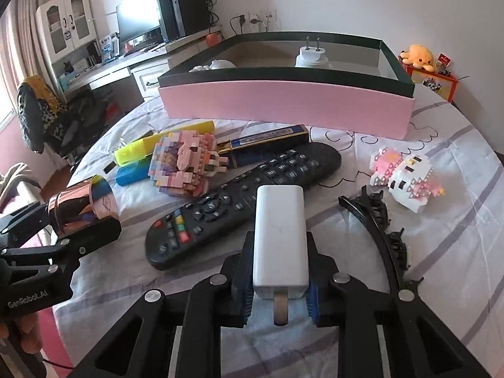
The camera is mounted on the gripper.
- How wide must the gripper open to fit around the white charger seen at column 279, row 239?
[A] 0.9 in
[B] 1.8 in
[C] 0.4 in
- A
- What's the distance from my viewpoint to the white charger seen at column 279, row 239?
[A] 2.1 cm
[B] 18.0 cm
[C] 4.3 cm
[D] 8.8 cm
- D
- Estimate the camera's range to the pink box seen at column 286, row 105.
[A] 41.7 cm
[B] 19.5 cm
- B
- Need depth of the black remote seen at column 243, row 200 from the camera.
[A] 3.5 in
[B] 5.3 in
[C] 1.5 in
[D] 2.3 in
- B
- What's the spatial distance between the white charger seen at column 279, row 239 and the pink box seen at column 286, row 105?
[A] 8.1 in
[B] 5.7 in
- B
